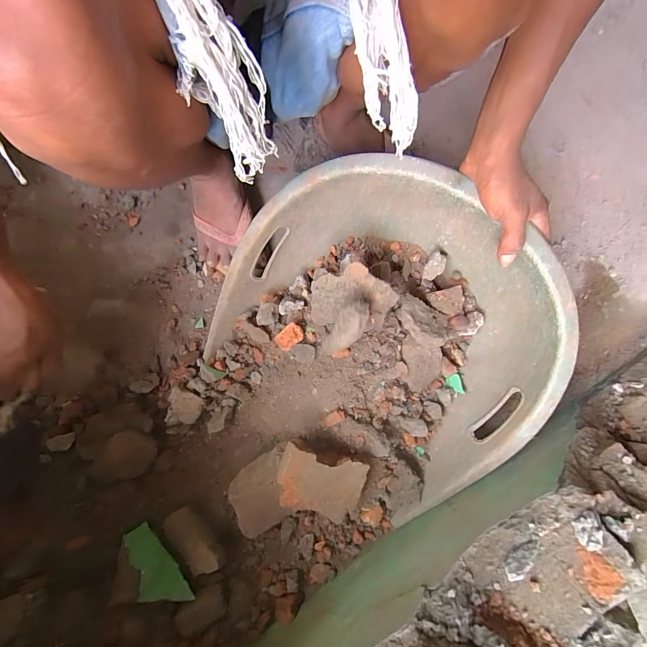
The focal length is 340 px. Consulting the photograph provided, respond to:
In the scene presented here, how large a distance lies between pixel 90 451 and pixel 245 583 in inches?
10.72

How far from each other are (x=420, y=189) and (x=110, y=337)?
0.50 metres

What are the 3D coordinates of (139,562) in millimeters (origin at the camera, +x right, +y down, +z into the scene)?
(-232, 301, 425)

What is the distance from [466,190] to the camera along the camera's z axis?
0.36 metres

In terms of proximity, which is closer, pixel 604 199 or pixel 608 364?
pixel 608 364

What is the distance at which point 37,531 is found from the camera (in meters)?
0.42

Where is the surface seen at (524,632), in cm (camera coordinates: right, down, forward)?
(19.0, 29.2, 32.0)

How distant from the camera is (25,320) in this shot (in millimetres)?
367

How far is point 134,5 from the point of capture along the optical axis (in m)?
0.19

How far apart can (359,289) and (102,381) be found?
411mm

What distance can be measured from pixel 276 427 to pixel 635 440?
0.47 metres

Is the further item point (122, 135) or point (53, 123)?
point (122, 135)

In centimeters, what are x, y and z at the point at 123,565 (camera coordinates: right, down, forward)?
(-25.6, 30.9, 43.2)

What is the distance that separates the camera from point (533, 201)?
1.108ft

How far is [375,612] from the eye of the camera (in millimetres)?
349

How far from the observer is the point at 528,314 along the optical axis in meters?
0.41

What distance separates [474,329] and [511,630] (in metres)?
0.32

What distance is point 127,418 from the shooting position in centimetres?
46.0

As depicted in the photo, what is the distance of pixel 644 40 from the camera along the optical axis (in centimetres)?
63.7

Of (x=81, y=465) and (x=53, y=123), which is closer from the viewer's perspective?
(x=53, y=123)

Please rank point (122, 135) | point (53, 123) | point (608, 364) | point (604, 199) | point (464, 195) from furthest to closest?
point (604, 199)
point (608, 364)
point (464, 195)
point (122, 135)
point (53, 123)

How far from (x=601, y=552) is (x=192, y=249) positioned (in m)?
0.64

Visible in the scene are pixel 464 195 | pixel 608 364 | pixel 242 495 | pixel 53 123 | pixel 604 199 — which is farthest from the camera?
pixel 604 199
